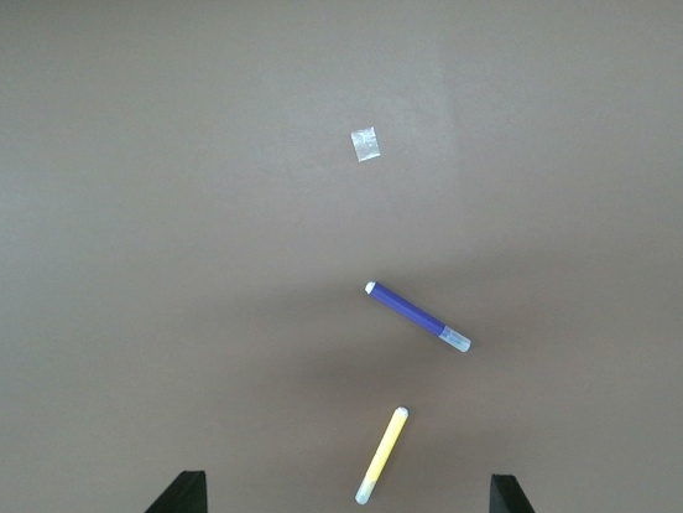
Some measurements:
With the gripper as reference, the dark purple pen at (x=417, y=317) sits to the right.
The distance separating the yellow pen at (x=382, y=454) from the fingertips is 42.0 cm.
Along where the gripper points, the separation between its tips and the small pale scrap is 35.1 cm.
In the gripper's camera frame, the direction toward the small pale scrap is up.
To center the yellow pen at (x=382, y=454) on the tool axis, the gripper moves 1.3 cm to the right and 15.2 cm down.
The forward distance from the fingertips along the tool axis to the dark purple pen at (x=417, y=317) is 36.9 cm.
